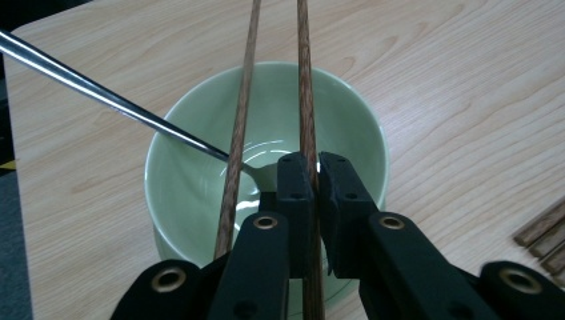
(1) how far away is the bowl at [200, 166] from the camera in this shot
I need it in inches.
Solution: 7 inches
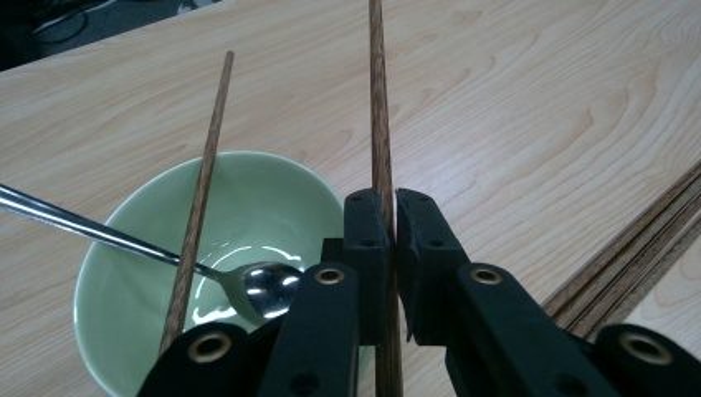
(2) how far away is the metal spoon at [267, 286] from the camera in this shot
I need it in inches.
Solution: 7 inches
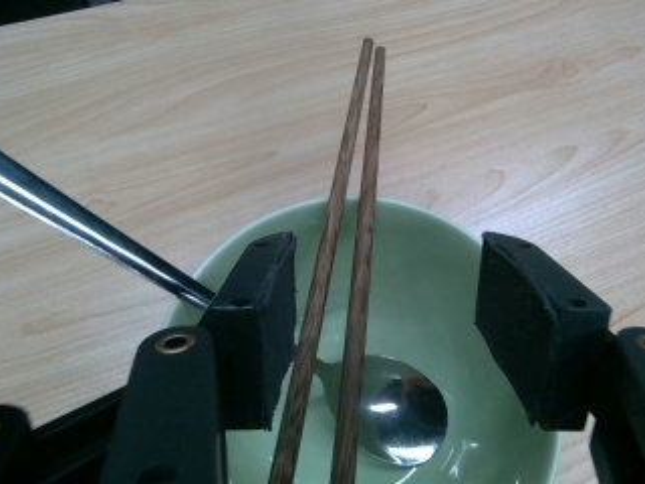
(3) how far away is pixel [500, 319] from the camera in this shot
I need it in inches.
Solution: 4 inches
